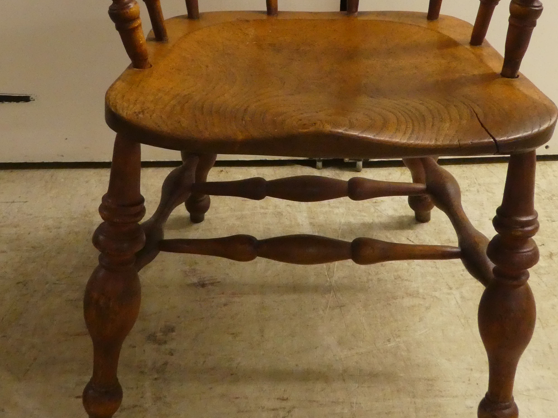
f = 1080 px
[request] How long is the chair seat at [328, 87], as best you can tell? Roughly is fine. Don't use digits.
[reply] Four hundred forty-seven millimetres.
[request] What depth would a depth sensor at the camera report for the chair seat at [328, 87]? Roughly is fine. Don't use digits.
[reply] One thousand one hundred fifteen millimetres.
